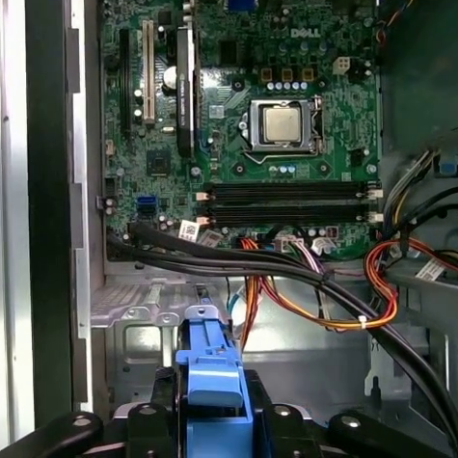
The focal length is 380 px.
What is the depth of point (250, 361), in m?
0.35
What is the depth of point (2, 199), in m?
0.35
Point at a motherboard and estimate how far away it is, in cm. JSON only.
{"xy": [240, 98], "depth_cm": 33.7}
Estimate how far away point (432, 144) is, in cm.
29.5
